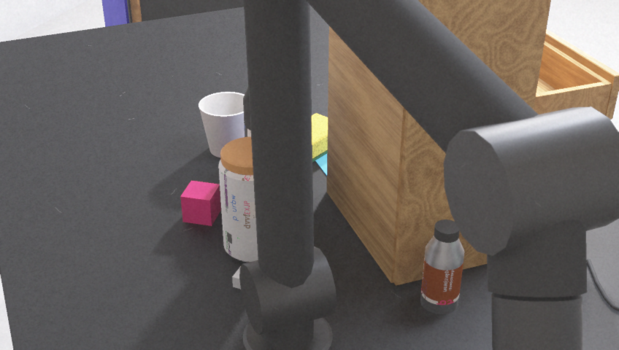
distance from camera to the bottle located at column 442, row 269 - 99.1 cm
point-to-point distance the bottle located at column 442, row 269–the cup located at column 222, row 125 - 47.8 cm
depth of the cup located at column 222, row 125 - 131.0 cm
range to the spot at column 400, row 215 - 101.6 cm
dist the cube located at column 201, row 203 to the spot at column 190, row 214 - 2.9 cm
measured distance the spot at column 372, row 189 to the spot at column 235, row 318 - 24.3 cm
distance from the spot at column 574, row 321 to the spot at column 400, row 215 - 52.4 cm
